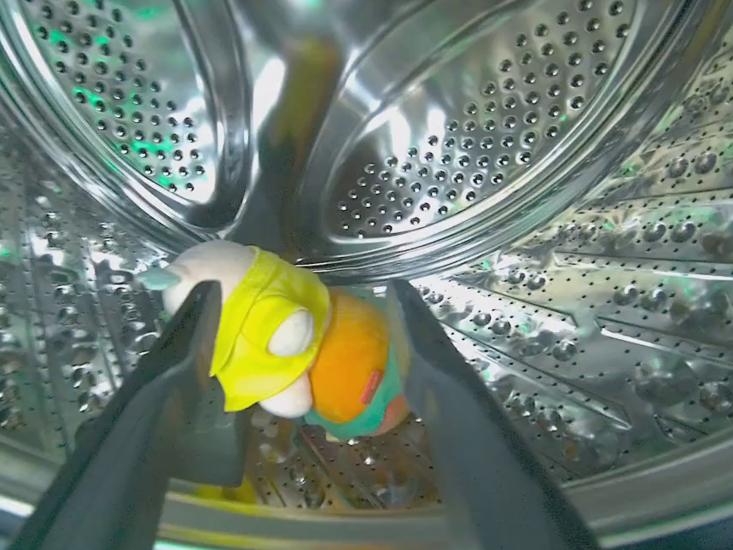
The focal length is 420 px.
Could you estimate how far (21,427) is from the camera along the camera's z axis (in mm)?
144

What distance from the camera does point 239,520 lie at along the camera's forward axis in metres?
0.147

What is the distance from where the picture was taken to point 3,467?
128mm

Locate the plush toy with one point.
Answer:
(273, 329)

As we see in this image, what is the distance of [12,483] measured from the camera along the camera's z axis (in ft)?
0.413

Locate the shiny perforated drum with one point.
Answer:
(495,98)
